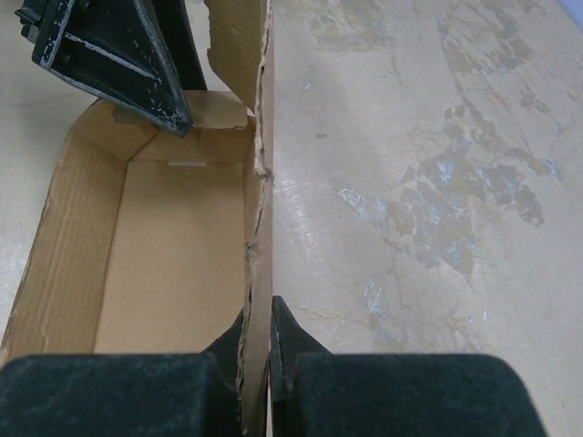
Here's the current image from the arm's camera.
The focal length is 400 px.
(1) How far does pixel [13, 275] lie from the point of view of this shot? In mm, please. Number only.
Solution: 252
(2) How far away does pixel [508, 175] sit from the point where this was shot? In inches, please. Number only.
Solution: 13.7
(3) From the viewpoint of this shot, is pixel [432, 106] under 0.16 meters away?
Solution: No.
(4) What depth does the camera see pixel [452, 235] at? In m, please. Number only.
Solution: 0.316
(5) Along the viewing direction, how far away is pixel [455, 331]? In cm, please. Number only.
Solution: 28.5
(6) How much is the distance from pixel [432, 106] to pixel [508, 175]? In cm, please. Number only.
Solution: 8.9
